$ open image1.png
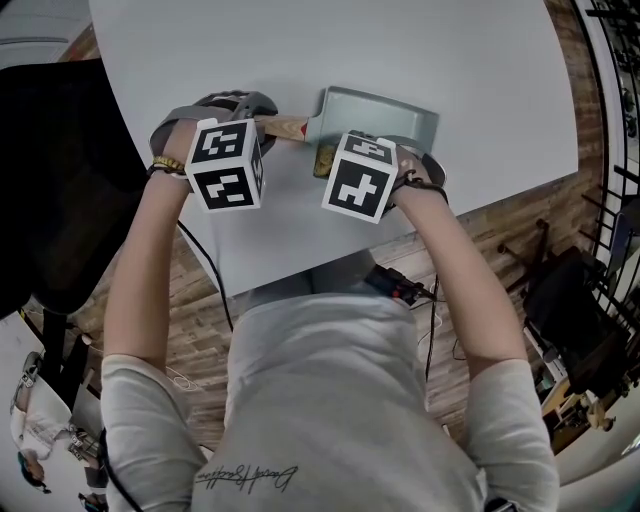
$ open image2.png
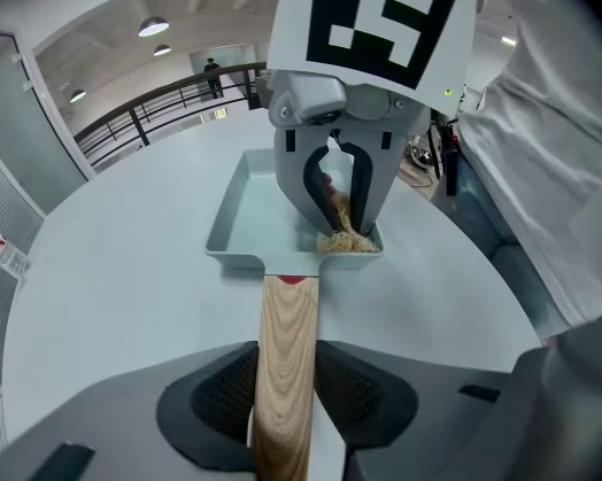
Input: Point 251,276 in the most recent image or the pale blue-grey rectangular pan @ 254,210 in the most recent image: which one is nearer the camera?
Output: That's point 251,276 in the most recent image.
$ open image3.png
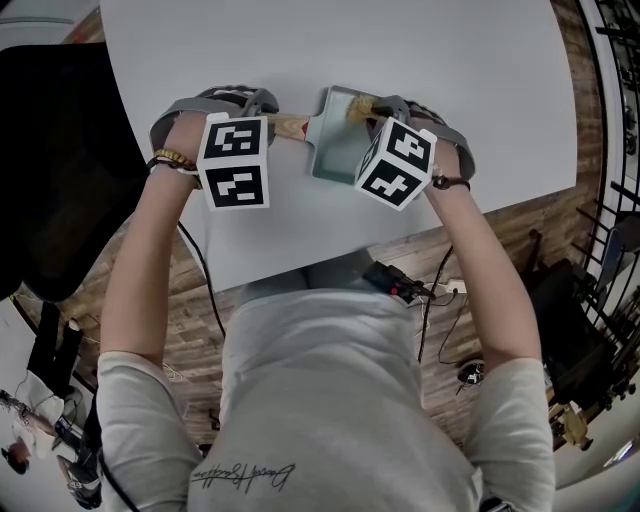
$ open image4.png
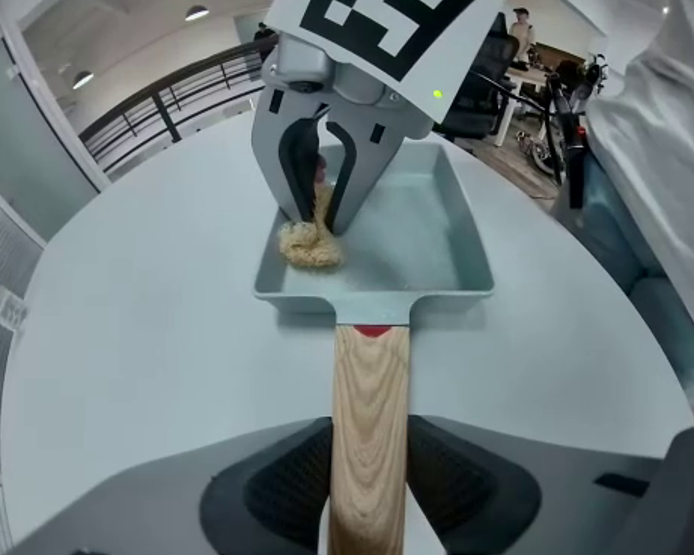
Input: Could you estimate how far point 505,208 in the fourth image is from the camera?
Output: About 21.9 cm.
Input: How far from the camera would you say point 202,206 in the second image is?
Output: I'd say 22.4 cm.
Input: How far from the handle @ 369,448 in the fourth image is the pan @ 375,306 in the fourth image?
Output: It comes to 7.0 cm.
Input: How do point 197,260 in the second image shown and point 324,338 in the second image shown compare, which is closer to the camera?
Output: Point 324,338 in the second image shown, it seems.
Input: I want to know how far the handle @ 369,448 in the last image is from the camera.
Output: Looks like 8.1 cm.
